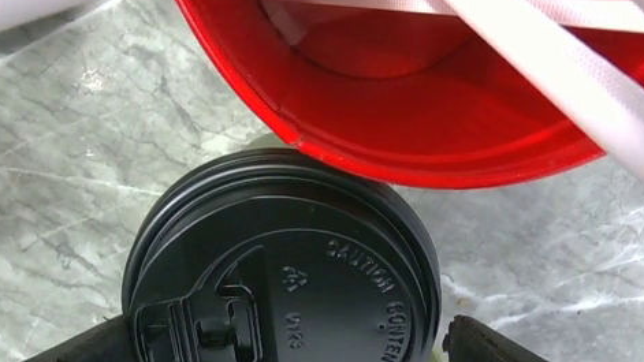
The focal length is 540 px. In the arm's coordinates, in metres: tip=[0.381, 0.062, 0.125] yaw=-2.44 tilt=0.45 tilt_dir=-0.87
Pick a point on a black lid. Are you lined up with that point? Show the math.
Black lid: at (280, 294)
Spot straight below the gripper: (291, 327)
Error right in the image ≈ -0.002 m
Error up in the image ≈ 0.016 m
Image right, in the arm's axes = (cos(yaw), sin(yaw)) = (cos(-2.44), sin(-2.44)) = (-0.764, -0.645)
Image up, in the arm's axes = (-sin(yaw), cos(yaw)) = (0.645, -0.764)
Move = error right × image right + error up × image up = -0.002 × (-0.764, -0.645) + 0.016 × (0.645, -0.764) = (0.012, -0.011) m
Goal = tip + move = (0.381, 0.062) + (0.012, -0.011) = (0.393, 0.051) m
Length of the move = √(0.012² + (-0.011)²) = 0.016 m
Lined up (within 0.02 m)? 0.016 < 0.02, so yes
